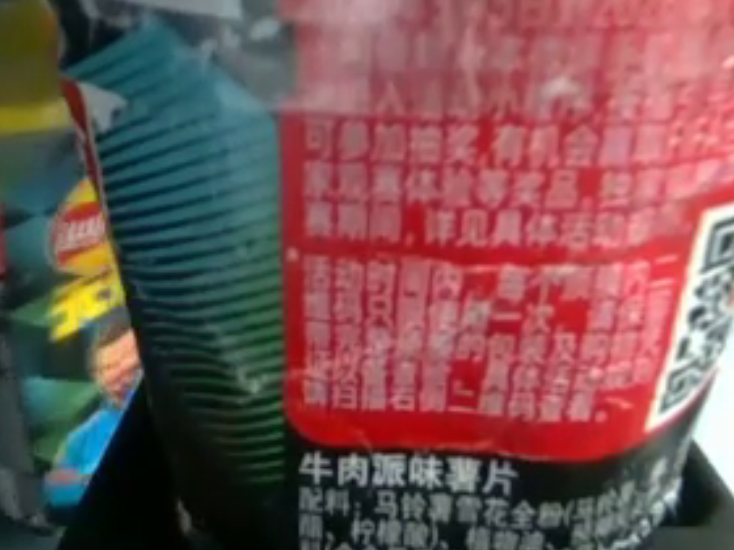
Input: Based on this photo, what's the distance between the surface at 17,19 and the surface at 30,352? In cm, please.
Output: About 10.1 centimeters.
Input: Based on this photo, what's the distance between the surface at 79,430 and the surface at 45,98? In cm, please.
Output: About 13.0 centimeters.
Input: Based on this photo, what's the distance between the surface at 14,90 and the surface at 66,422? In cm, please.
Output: About 12.5 centimeters.
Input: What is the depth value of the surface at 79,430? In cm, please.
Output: About 30.1 centimeters.
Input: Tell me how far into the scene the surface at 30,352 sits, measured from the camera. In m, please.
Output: About 0.268 meters.
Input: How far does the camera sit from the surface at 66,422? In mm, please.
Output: About 294 millimeters.
